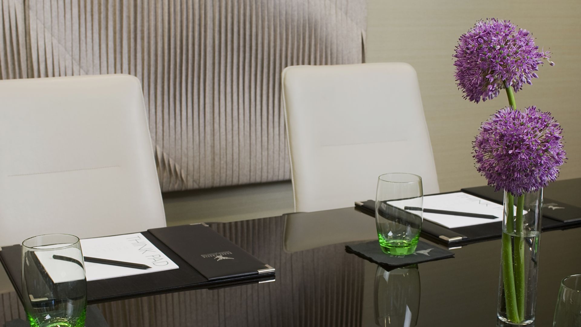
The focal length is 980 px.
**Question:** Real size comparison: the green drinking glass at 53,280 versus the slate coaster at 397,260. Which is bigger?
**Answer:** slate coaster

**Question:** Whats the length of the clear drinking glass at 399,212
(in meters)
**Answer:** 0.12

**Question:** Can I get the width of the green drinking glass at 53,280? (in meters)
**Answer:** 0.07

**Question:** Give me the range from the camera to the clear drinking glass at 399,212. (in meters)
**Answer:** 1.43

**Question:** I'm about to grab the clear drinking glass at 399,212. How wide is it? (in meters)
**Answer:** 0.07

